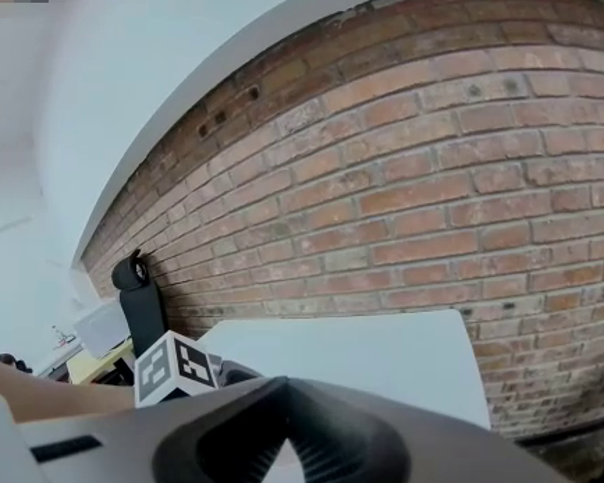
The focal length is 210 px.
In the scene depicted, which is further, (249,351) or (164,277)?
(164,277)

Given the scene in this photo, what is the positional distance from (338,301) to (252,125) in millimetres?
495

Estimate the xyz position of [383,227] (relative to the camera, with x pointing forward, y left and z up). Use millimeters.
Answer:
(443, -175, 33)

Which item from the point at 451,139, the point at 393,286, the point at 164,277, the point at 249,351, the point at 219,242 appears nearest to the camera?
the point at 451,139

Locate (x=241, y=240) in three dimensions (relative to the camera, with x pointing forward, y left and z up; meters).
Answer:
(0.607, 0.177, 0.007)

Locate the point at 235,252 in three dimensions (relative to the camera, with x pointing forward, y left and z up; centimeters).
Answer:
(63.0, 20.3, -3.1)

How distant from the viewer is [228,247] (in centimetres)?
63.5

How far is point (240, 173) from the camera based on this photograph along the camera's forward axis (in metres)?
0.548

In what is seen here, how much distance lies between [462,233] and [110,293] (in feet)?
7.010

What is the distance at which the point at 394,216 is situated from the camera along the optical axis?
426 millimetres

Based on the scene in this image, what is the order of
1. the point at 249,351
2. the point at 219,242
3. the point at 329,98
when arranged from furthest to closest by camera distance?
the point at 219,242 → the point at 249,351 → the point at 329,98

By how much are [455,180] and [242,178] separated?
0.491 m

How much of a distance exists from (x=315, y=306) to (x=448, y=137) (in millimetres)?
507

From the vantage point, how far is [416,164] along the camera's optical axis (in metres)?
0.384

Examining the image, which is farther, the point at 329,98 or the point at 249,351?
the point at 249,351

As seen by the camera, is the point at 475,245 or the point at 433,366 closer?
the point at 433,366

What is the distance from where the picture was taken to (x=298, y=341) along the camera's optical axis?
0.492 metres

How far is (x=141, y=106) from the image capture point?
439mm

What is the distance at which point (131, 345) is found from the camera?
2.830 ft

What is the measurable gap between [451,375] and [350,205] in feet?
1.245

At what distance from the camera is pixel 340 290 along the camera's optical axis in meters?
0.520

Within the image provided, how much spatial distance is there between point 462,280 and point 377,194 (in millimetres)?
265

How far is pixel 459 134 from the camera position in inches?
13.14
